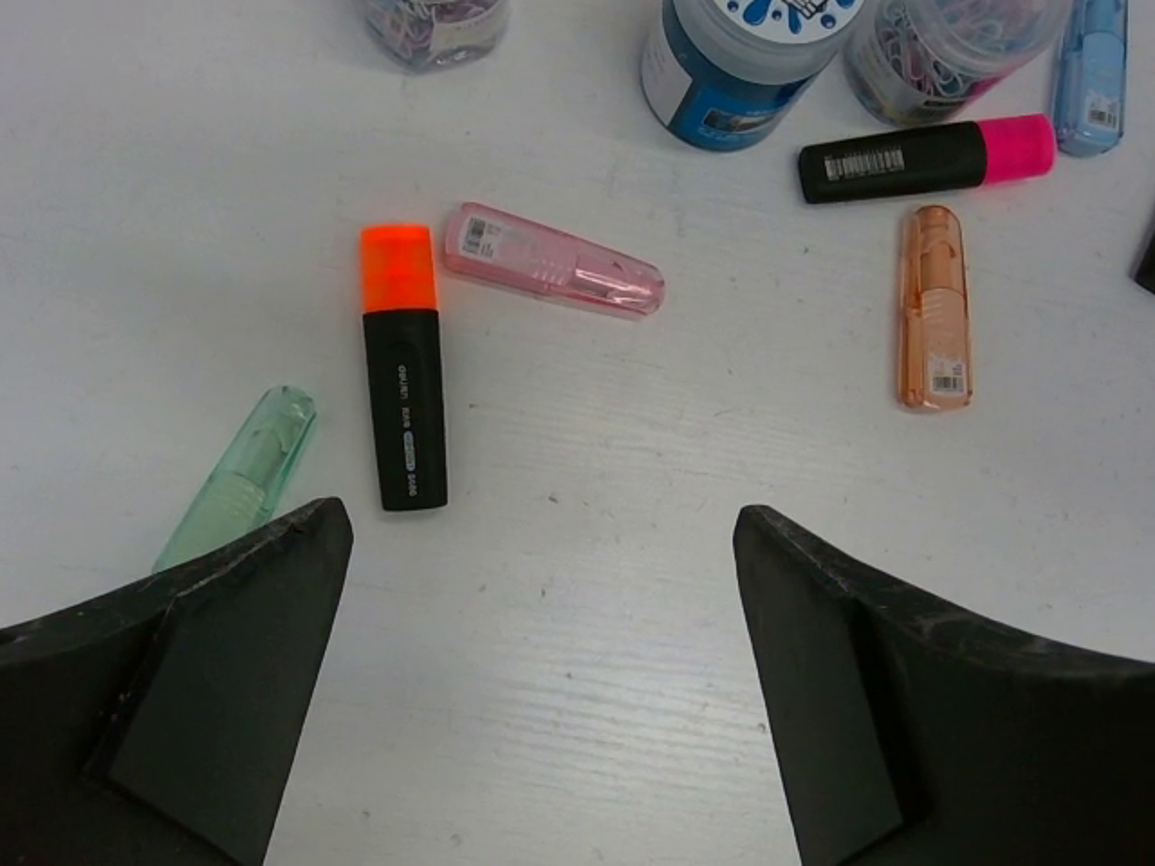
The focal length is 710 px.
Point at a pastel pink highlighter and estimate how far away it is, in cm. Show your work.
Location: (554, 260)
Opposite edges: (445, 232), (663, 298)
Apparent span = sqrt((663 - 445)**2 + (298 - 232)**2) = 228 px
Actual span ~ 8.6 cm
Depth = focal length * actual span / apparent span = 710 * 8.6 / 228 = 26.8 cm
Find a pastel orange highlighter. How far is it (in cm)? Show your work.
Location: (933, 307)
Opposite edges: (935, 204), (935, 410)
Apparent span = 410 - 204 = 206 px
Actual span ~ 8.6 cm
Depth = focal length * actual span / apparent span = 710 * 8.6 / 206 = 29.6 cm
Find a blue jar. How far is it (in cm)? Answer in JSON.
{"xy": [742, 58], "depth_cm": 22.9}
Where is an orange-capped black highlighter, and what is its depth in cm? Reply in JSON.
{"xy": [403, 372], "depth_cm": 25.6}
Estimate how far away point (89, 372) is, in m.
0.259
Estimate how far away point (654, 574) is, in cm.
27.7
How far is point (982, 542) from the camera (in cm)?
29.3
